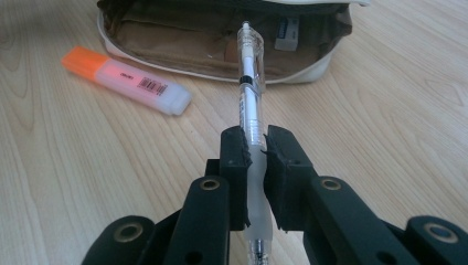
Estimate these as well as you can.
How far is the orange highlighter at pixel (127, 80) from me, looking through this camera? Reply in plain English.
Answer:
Estimated at 191 mm.
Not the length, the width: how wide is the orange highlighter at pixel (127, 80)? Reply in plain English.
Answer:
I'd put it at 25 mm.
